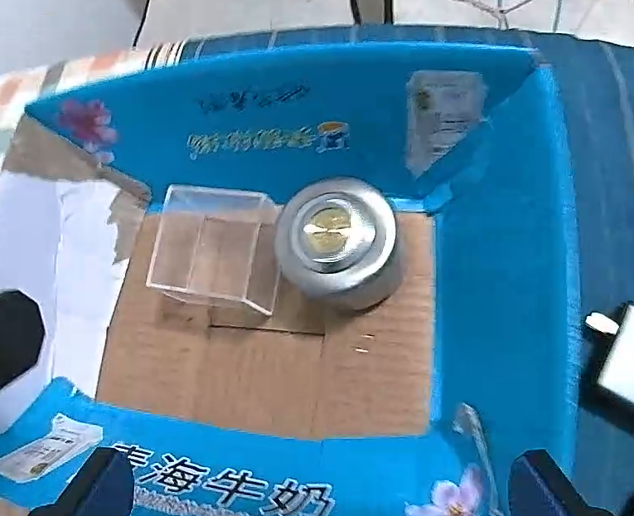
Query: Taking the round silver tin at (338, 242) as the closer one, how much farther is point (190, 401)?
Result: Point (190, 401) is 0.058 metres farther back.
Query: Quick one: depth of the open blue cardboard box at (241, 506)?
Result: Somewhere near 0.245 metres.
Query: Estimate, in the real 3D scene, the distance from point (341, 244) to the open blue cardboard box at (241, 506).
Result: That's roughly 0.151 metres.
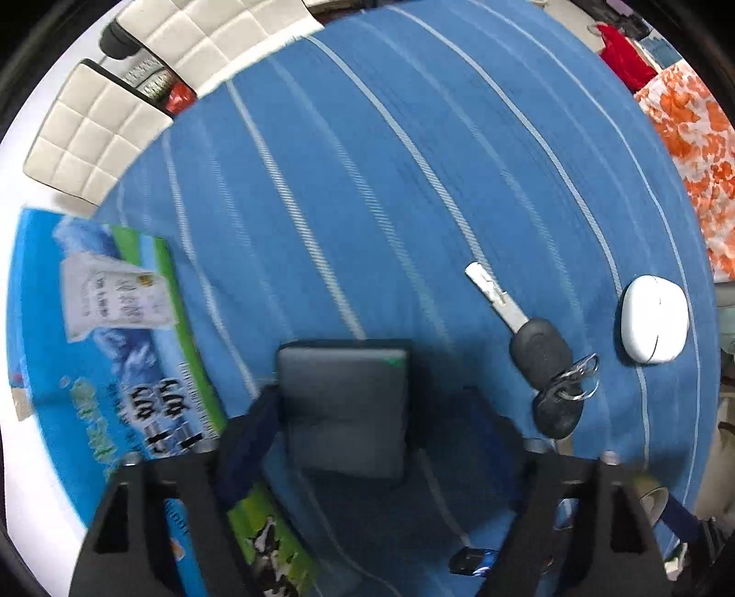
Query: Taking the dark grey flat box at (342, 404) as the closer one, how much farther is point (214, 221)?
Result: Point (214, 221) is 0.036 metres farther back.
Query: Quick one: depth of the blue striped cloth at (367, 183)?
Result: Somewhere near 0.123 metres.
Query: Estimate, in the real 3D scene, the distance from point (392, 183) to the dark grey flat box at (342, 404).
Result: That's roughly 0.100 metres.
